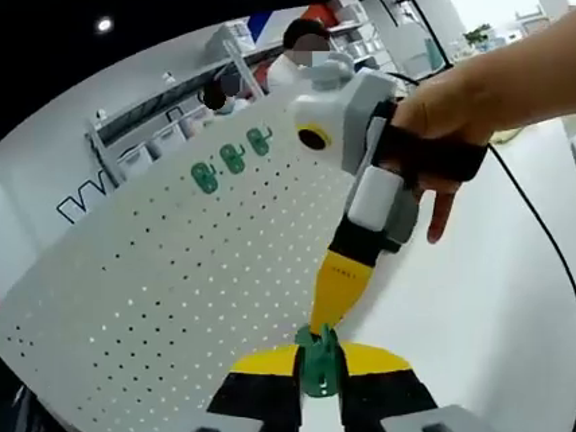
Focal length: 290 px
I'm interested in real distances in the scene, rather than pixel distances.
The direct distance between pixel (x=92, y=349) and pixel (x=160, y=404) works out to 123 mm.
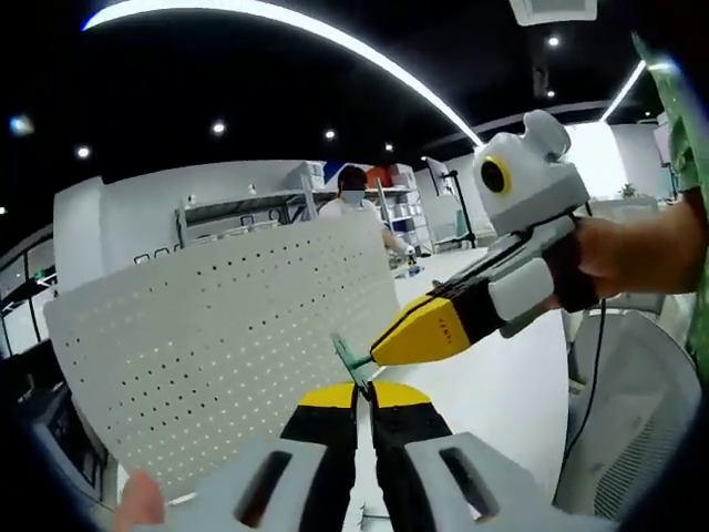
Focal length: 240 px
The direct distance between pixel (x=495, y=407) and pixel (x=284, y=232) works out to 470 mm.
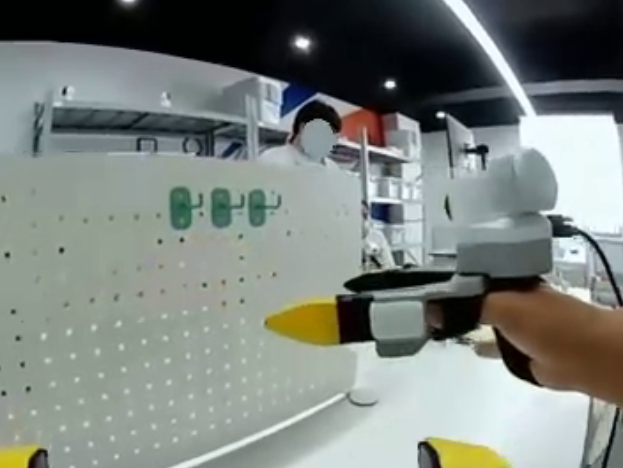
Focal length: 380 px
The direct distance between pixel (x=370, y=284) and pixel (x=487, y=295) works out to 102 mm.
